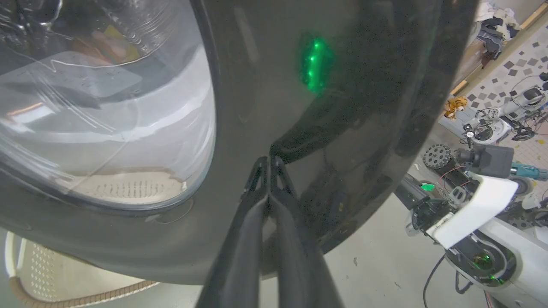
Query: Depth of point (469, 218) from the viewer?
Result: 22.8 centimeters
